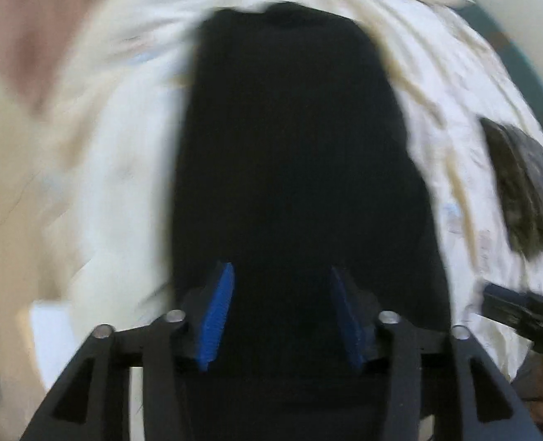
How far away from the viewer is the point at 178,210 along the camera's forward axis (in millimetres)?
195

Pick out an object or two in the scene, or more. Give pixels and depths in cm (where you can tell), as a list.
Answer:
- white sheet (53,334)
- black pants (296,154): 21.1 cm
- dark mottled garment (521,186)
- cream bedspread (121,154): 19.3 cm

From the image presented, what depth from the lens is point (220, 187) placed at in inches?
7.77

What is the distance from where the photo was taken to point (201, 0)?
9.38 inches

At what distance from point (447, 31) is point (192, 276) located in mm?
1112

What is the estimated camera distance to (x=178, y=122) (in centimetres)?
21.9

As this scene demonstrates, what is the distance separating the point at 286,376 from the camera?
167 mm

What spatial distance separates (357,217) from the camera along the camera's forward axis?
210 millimetres

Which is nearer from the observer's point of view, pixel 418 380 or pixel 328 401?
pixel 418 380

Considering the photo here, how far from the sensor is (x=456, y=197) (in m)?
0.318

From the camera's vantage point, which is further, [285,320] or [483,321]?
[483,321]

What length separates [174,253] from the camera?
0.609ft

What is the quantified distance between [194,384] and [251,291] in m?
0.088

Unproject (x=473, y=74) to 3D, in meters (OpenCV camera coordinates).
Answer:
(0.619, -0.439, 0.494)

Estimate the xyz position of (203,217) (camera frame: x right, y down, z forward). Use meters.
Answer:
(-0.053, -0.002, 0.192)

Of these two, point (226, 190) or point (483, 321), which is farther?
point (483, 321)

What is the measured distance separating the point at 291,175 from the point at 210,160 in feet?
0.226
